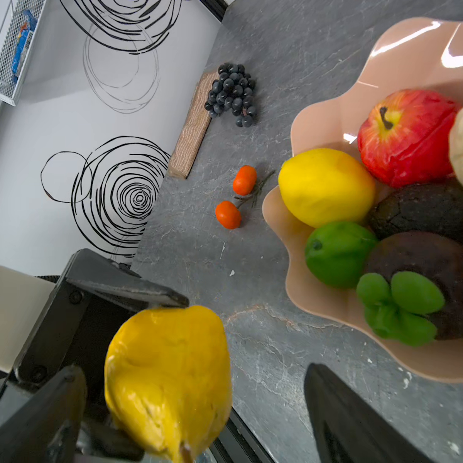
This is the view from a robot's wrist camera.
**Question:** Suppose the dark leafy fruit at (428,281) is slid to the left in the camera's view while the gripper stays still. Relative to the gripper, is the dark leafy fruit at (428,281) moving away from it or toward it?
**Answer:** Toward it

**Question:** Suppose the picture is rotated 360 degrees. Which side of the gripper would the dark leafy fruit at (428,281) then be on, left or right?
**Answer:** Right

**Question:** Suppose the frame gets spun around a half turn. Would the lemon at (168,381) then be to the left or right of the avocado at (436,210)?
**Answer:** Right

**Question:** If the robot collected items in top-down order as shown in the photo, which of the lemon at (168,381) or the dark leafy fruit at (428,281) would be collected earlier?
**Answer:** The dark leafy fruit

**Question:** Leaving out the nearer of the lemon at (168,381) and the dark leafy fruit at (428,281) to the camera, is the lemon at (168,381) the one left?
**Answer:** No

